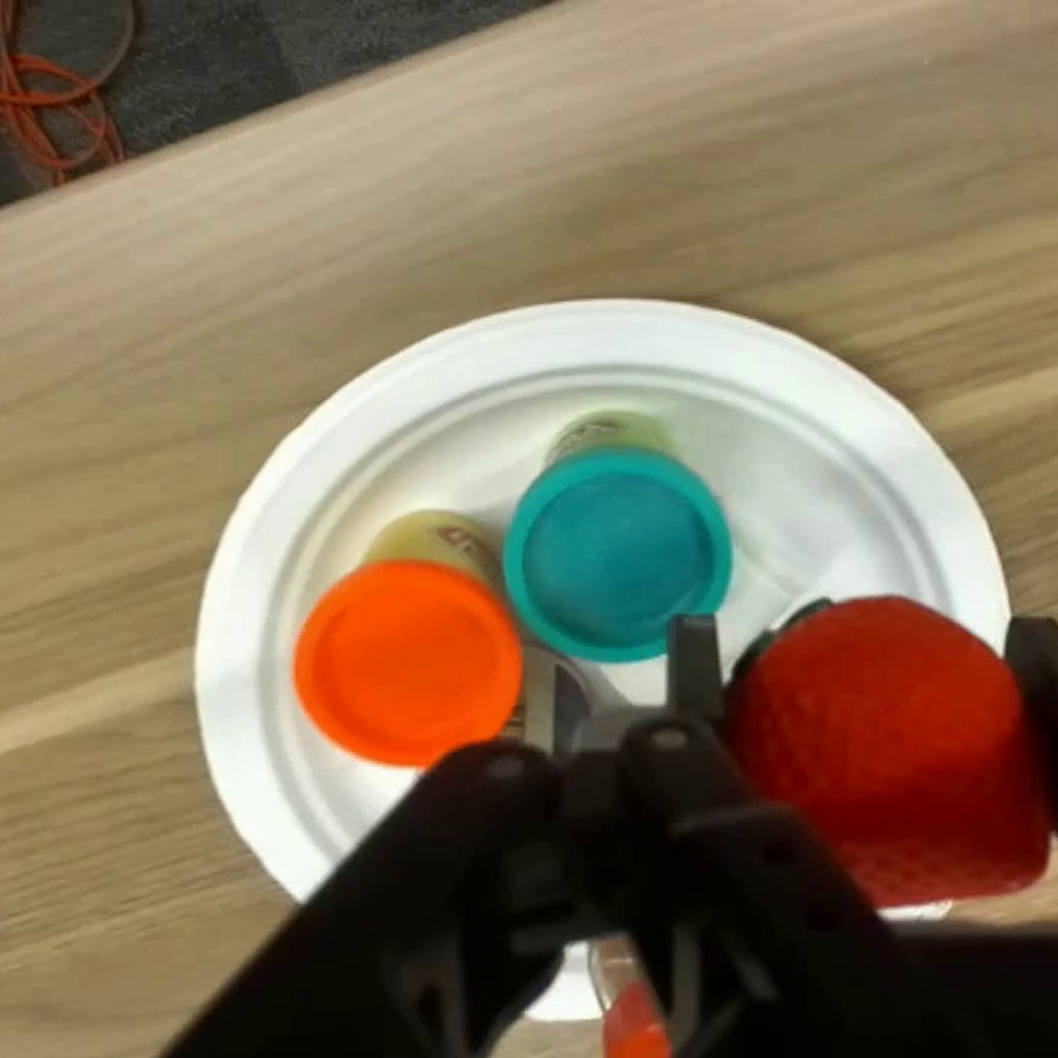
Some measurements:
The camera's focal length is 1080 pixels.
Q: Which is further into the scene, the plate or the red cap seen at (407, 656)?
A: plate
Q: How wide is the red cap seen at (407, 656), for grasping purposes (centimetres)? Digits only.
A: 5.0
